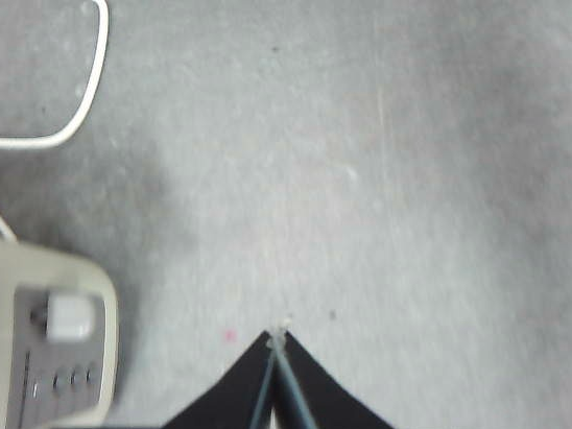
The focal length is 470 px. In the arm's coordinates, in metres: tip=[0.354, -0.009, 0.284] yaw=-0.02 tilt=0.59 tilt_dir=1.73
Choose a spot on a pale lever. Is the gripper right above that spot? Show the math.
Pale lever: pixel (70, 316)
Spot straight below the gripper: (318, 345)
Offset right in the image ~ -0.135 m
Offset up in the image ~ 0.014 m
Image right, in the arm's axes = (cos(yaw), sin(yaw)) = (cos(-0.02), sin(-0.02)) = (1.000, -0.020)
Image up, in the arm's axes = (-sin(yaw), cos(yaw)) = (0.020, 1.000)
Move = offset right * image right + offset up * image up = -0.135 * (1.000, -0.020) + 0.014 * (0.020, 1.000) = (-0.135, 0.017) m
Target = tip + move = (0.354, -0.009) + (-0.135, 0.017) = (0.219, 0.008) m
Distance to move = sqrt((-0.135)**2 + 0.017**2) = 0.136 m
Lined up (within 0.02 m)? 0.136 >= 0.02, so no
